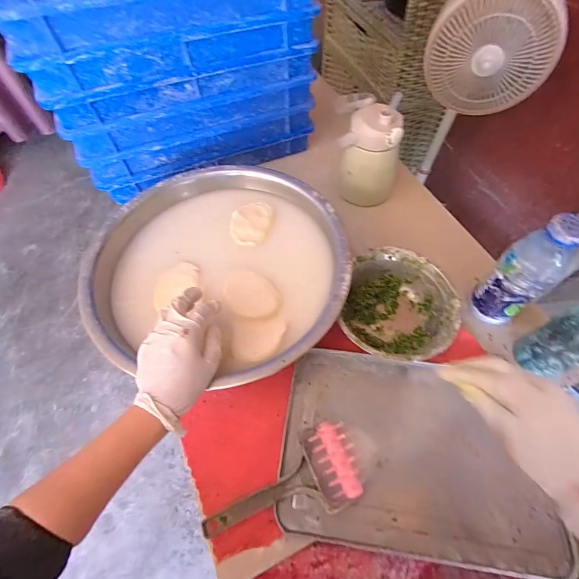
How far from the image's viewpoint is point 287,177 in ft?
1.83

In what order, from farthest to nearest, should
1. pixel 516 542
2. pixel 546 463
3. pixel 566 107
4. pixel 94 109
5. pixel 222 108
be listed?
1. pixel 566 107
2. pixel 222 108
3. pixel 94 109
4. pixel 516 542
5. pixel 546 463

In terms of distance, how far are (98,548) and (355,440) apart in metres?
1.01

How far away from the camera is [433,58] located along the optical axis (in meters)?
0.68

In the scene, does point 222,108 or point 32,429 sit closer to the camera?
point 222,108

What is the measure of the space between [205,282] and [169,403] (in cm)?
19.7

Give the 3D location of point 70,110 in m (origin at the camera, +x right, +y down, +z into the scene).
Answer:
(-0.344, -0.283, 0.516)

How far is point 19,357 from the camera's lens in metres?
1.36

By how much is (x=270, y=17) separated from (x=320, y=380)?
1.886ft

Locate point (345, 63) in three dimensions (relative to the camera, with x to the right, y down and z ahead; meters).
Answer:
(0.226, -0.910, 1.263)

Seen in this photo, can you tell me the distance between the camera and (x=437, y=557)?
37.7 centimetres

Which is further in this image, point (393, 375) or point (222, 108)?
point (222, 108)

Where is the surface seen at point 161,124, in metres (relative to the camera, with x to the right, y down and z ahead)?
(-0.226, -0.295, 0.577)

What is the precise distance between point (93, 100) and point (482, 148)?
1.17 metres

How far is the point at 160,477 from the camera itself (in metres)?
1.16

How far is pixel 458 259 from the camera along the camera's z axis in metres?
0.65

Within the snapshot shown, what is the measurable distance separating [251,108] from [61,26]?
298mm

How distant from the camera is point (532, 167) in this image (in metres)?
0.96

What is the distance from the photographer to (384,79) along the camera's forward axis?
3.448 feet

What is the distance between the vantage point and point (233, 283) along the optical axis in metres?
0.50

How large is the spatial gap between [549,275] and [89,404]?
1.48 meters

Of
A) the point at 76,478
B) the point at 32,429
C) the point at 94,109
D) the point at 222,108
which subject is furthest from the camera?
the point at 32,429

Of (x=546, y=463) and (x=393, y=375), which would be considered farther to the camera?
(x=393, y=375)
